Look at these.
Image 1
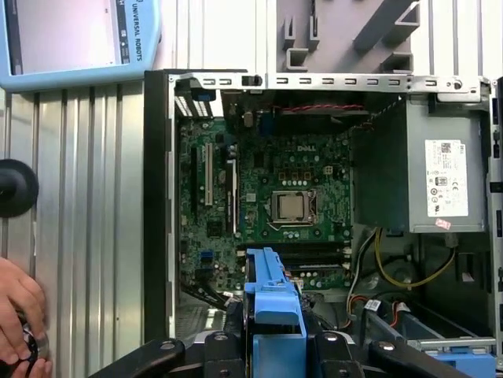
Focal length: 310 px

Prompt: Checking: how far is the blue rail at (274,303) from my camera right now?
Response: About 12.8 centimeters.

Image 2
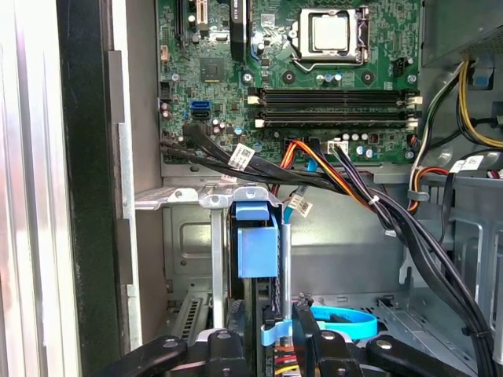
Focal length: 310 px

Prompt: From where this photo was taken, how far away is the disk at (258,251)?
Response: It's roughly 16.2 centimeters from the lens.

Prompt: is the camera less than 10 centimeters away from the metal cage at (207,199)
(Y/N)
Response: N

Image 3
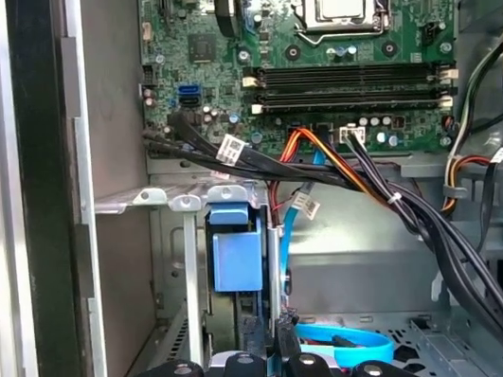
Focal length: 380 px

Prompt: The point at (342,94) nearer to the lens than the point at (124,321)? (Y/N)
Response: N

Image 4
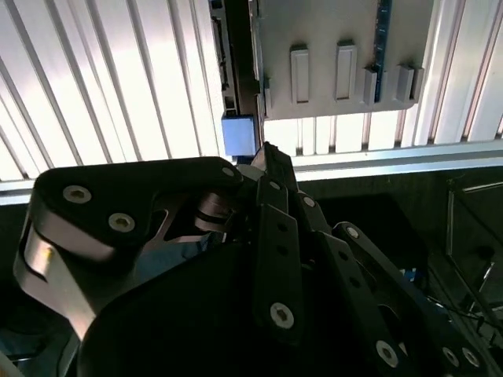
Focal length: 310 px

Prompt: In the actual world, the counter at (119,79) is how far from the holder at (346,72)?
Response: About 24.2 centimeters.

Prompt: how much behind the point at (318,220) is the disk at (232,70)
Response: It's 6.8 centimeters deeper.

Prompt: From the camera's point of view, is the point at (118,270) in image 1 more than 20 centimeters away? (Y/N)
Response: Y

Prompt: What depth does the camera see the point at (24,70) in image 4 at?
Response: It's 33.3 centimeters away.

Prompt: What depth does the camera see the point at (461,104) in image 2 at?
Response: I'd say 27.9 centimeters.

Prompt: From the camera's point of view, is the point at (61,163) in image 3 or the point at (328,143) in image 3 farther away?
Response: It's the point at (328,143) in image 3.

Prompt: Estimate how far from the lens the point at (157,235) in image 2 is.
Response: Close to 28.8 centimeters.

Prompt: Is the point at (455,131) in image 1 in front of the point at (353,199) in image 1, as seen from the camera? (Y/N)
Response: Y

